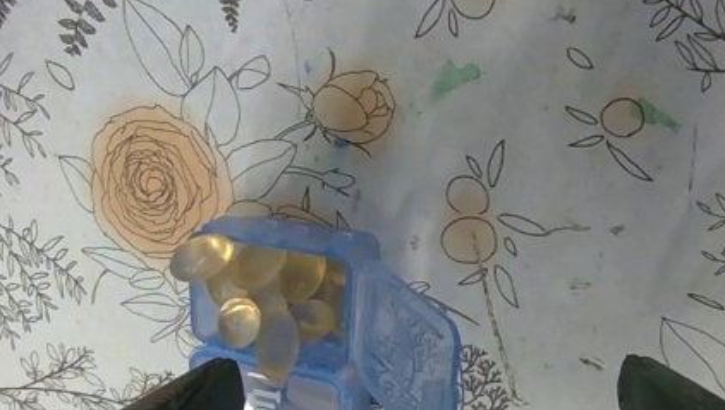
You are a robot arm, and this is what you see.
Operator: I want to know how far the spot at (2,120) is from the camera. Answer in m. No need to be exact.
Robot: Close to 0.20 meters.
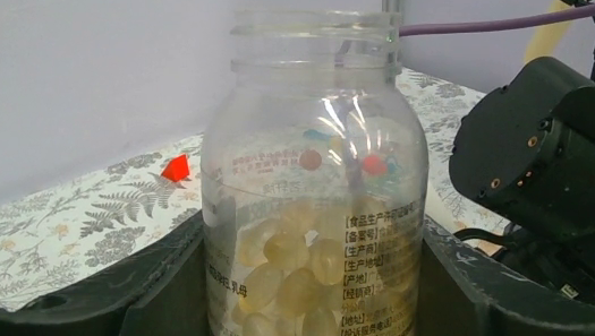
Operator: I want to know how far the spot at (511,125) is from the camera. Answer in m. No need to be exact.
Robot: Close to 0.19 meters.
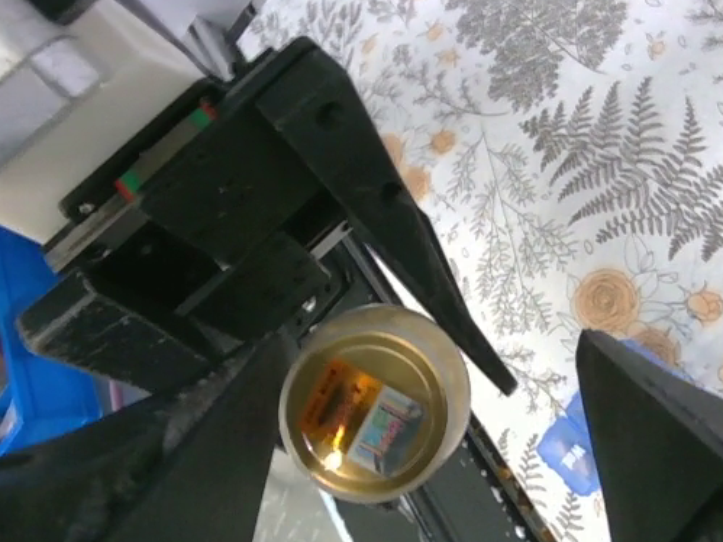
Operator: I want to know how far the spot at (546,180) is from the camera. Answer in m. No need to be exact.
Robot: Close to 0.40 meters.
